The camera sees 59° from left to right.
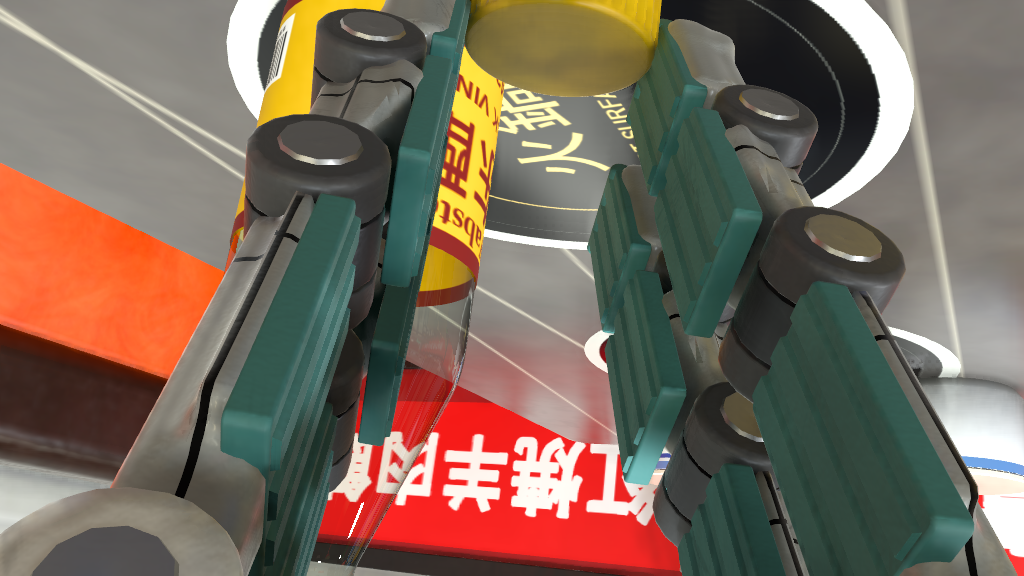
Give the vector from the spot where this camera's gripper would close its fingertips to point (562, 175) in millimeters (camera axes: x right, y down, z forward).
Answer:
(19, -35, 275)

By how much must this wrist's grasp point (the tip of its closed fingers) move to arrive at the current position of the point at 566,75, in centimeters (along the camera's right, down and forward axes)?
(0.5, -1.9, 0.8)

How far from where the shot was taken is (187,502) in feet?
0.184

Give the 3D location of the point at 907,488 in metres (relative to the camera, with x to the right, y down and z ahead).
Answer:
(0.032, 0.016, 0.073)

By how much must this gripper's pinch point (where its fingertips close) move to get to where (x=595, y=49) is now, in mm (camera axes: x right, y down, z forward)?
(9, -21, -1)

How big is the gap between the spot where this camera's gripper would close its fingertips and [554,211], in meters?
0.317

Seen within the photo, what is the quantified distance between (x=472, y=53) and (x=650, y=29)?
3.0cm

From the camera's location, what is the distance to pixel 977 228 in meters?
0.425

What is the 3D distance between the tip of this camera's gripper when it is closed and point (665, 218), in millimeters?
28

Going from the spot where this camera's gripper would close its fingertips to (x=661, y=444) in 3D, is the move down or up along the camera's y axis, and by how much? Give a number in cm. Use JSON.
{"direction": "down", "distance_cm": 3.9}

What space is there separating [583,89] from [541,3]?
0.027 m

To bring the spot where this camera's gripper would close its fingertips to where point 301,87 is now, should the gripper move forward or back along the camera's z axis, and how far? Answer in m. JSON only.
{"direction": "forward", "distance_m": 0.083}

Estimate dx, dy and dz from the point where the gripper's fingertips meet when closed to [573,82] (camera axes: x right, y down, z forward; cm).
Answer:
(0.7, -1.8, 1.0)

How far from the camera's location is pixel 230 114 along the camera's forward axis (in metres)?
0.406

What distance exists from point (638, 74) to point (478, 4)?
30mm

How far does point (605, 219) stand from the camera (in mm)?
167

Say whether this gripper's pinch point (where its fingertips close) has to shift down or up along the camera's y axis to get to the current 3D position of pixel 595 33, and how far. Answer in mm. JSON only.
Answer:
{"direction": "up", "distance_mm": 22}

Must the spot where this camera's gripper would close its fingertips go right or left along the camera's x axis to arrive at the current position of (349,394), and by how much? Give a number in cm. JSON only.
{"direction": "left", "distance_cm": 2.4}

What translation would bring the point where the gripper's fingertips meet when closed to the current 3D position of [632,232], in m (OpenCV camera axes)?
(0.016, 0.008, 0.002)

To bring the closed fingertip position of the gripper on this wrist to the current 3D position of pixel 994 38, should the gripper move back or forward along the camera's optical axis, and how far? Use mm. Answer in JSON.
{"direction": "forward", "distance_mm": 144}
